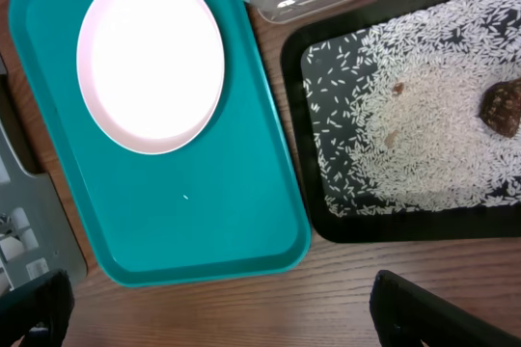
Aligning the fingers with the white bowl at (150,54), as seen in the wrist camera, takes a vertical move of 0.047 m up.
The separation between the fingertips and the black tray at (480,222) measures 0.270 m.
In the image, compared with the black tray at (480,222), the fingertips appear lower.
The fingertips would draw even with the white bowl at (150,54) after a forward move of 0.294 m.
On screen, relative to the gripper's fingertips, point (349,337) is lower.
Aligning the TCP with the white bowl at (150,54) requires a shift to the left.
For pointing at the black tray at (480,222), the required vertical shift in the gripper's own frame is down.
